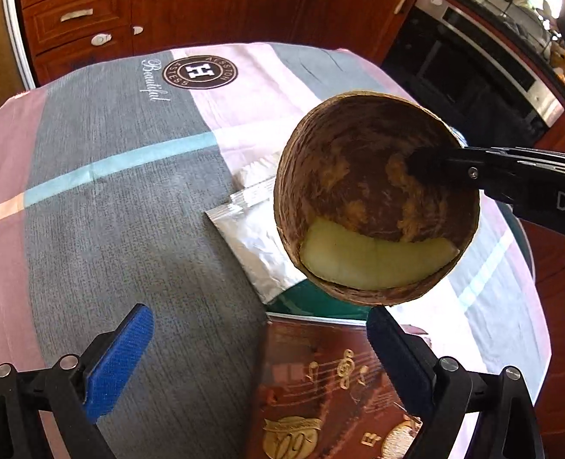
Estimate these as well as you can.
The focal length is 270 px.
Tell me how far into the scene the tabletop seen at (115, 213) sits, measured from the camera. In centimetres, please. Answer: 14.2
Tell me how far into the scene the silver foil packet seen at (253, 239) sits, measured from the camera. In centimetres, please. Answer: 15.3
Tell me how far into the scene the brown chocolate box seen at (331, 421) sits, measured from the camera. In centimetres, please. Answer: 9.6
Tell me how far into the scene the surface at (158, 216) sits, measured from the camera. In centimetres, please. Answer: 15.0
